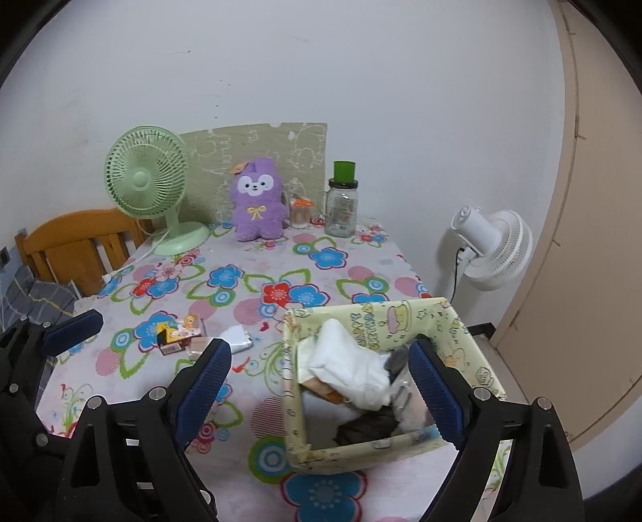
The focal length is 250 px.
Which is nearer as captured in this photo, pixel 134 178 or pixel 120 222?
pixel 134 178

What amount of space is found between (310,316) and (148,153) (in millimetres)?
458

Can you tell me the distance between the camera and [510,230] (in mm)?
583

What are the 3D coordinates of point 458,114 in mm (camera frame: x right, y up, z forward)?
(445, 512, 573)

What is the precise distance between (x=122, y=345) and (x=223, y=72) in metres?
0.680

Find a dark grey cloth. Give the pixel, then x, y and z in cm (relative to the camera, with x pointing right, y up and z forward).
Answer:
[369, 427], at (4.7, -14.2, 19.5)

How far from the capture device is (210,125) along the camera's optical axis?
540 mm

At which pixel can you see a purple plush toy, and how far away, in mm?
(257, 204), 569 mm

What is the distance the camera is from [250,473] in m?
0.188

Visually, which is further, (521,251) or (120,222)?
(120,222)

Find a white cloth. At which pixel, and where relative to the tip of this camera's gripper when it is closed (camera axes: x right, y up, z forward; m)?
(344, 361), offset (0.022, -0.040, 0.081)

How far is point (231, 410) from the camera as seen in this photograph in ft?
0.819

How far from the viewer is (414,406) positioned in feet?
0.603

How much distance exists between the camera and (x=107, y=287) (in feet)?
1.385

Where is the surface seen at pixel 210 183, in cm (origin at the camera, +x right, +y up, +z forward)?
(-31.5, 26.5, 63.6)

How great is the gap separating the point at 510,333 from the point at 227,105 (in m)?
1.614

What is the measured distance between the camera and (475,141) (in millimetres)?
623

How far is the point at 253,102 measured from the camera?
52.6cm

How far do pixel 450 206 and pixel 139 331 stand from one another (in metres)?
0.939

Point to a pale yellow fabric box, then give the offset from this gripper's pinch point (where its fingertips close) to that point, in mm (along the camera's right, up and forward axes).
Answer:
(384, 321), offset (75, -17, 148)

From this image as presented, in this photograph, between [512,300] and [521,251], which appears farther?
[512,300]

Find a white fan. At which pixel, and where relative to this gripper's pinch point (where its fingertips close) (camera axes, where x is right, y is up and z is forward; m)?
(493, 249), offset (0.540, 0.116, 0.496)
